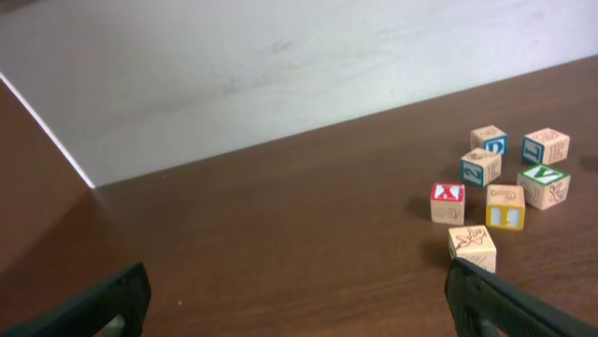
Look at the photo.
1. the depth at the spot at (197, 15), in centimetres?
54.1
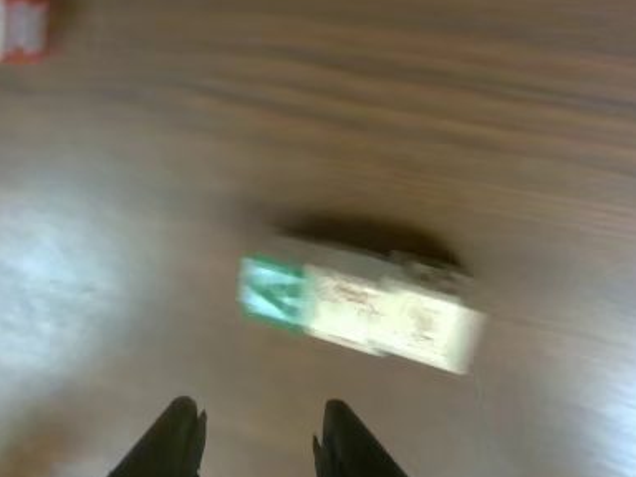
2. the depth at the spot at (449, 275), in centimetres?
22.8
